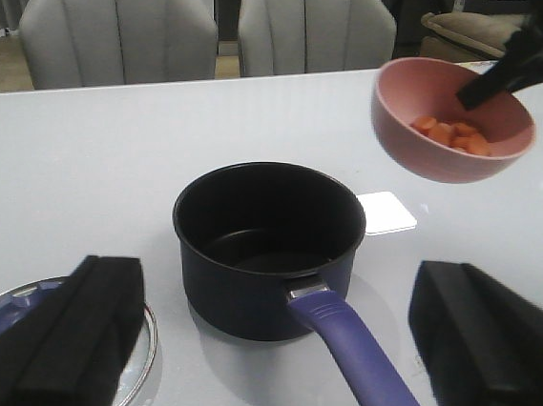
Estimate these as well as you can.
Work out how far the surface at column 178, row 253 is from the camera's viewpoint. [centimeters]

about 49.6 centimeters

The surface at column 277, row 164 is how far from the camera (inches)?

about 18.9 inches

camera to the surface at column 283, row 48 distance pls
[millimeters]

about 1369 millimeters

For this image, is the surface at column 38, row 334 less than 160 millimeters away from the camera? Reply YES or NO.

YES

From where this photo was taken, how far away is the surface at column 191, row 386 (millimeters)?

about 373 millimeters

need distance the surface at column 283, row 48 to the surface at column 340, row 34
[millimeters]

about 178 millimeters

